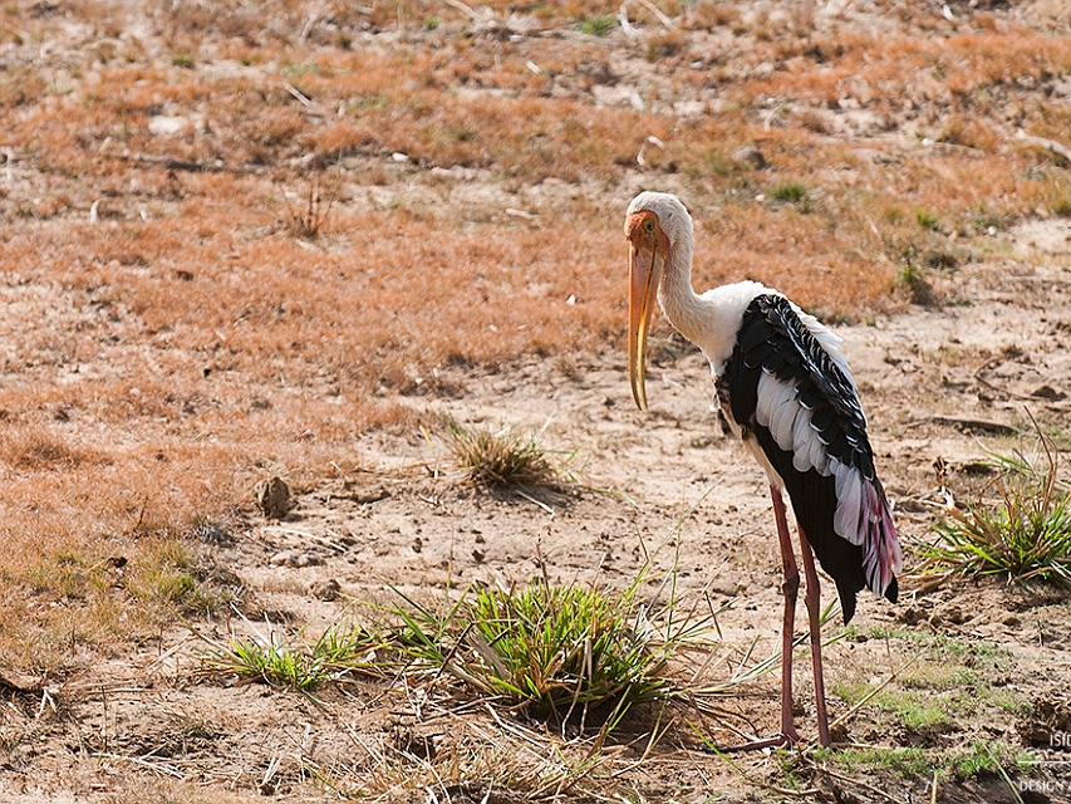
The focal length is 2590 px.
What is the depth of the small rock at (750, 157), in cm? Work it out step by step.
Edges: (733, 153), (767, 165)
Physical span: about 35.7 cm
Span in the image = sqrt((767 - 733)^2 + (165 - 153)^2) = 36 px
Depth = focal length * physical span / span in the image = 2590 * 35.7 / 36 = 2568.4 cm
